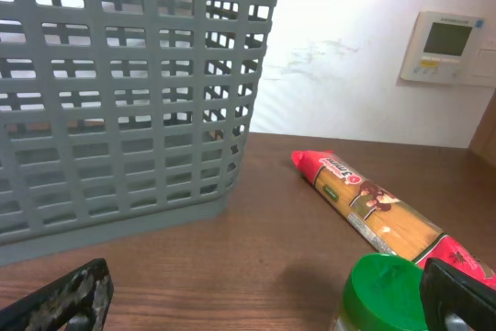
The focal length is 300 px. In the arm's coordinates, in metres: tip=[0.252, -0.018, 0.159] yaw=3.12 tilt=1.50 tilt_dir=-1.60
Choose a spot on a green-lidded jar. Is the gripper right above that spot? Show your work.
Green-lidded jar: at (391, 294)
Where the gripper would land: below the image
Error right in the image ≈ 0.094 m
Error up in the image ≈ 0.069 m
Image right, in the arm's axes = (cos(yaw), sin(yaw)) = (cos(3.12), sin(3.12)) = (-1.000, 0.022)
Image up, in the arm's axes = (-sin(yaw), cos(yaw)) = (-0.022, -1.000)
Move = error right × image right + error up × image up = 0.094 × (-1.000, 0.022) + 0.069 × (-0.022, -1.000) = (-0.096, -0.067) m
New position = tip + move = (0.252, -0.018) + (-0.096, -0.067) = (0.156, -0.085) m
Length of the move = √((-0.096)² + (-0.067)²) = 0.117 m
Lined up (within 0.02 m)? 0.117 ≥ 0.02, so no
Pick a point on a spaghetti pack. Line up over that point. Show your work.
Spaghetti pack: at (380, 207)
Where the gripper would land: below the image
Error right in the image ≈ 0.154 m
Error up in the image ≈ 0.236 m
Image right, in the arm's axes = (cos(yaw), sin(yaw)) = (cos(3.12), sin(3.12)) = (-1.000, 0.022)
Image up, in the arm's axes = (-sin(yaw), cos(yaw)) = (-0.022, -1.000)
Move = error right × image right + error up × image up = 0.154 × (-1.000, 0.022) + 0.236 × (-0.022, -1.000) = (-0.159, -0.233) m
New position = tip + move = (0.252, -0.018) + (-0.159, -0.233) = (0.093, -0.251) m
Length of the move = √((-0.159)² + (-0.233)²) = 0.282 m
Lined up before moving (within 0.02 m)? 0.282 ≥ 0.02, so no
